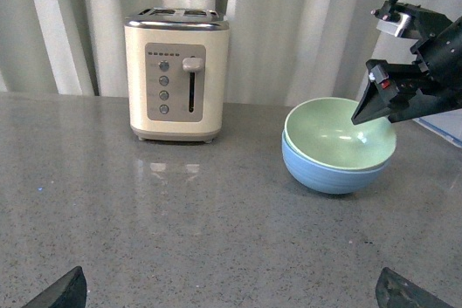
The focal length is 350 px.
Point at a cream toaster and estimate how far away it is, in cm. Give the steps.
Position in the image: (176, 48)
Endpoints: (127, 73), (224, 76)
Size in pixels = √((224 - 127)² + (76 - 73)²) = 97 px
Physical size ≈ 14.1 cm
Distance = focal length · physical size / size in pixels = 350 · 14.1 / 97 = 50.9 cm
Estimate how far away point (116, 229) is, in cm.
37.4
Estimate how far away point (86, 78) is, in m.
0.777
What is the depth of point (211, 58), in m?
0.483
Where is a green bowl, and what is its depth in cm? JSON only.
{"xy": [320, 132], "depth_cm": 49.2}
